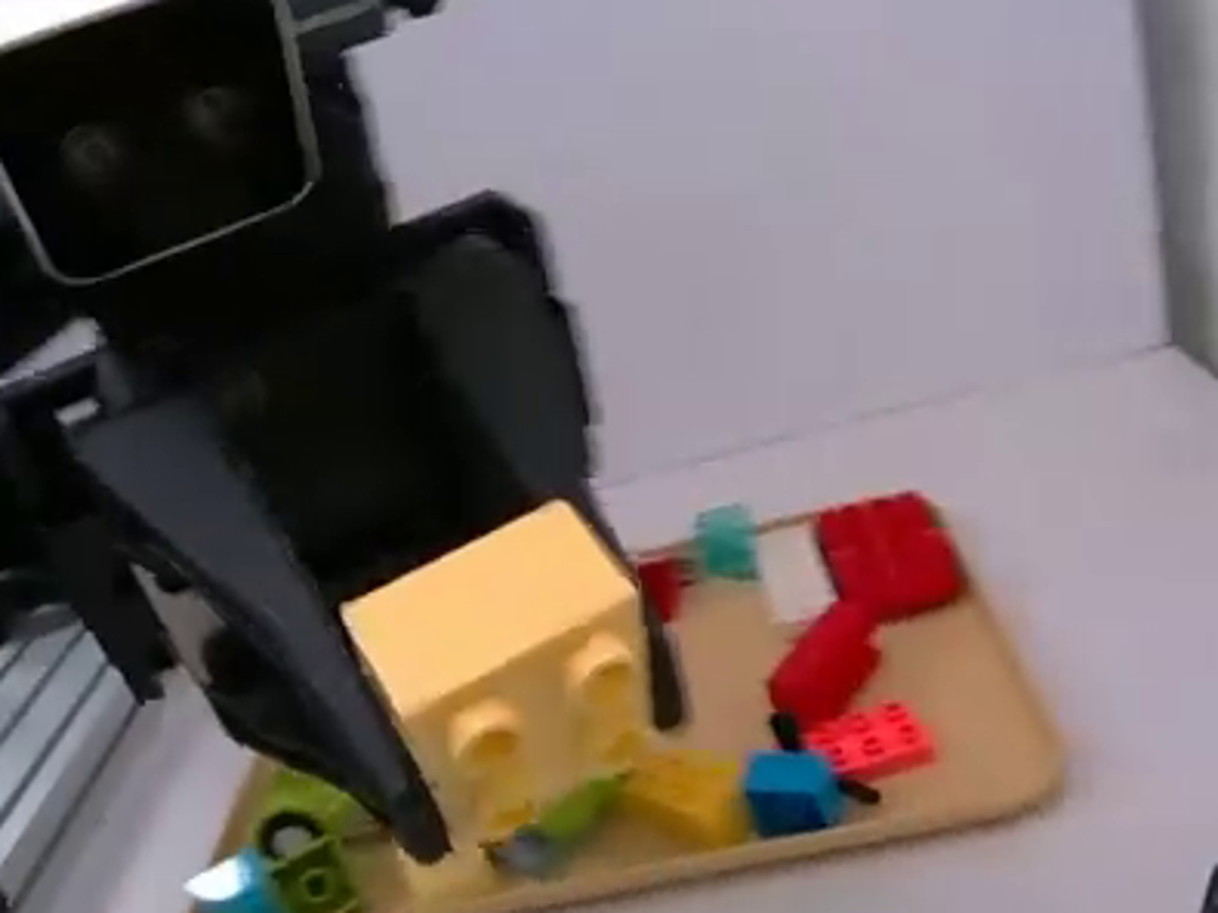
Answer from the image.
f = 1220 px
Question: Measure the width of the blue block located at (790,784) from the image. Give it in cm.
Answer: 3.5

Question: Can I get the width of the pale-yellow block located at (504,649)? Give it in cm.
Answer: 3.2

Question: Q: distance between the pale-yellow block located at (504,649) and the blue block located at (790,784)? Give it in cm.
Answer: 34.6

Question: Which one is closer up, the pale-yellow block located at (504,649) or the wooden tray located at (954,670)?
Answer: pale-yellow block

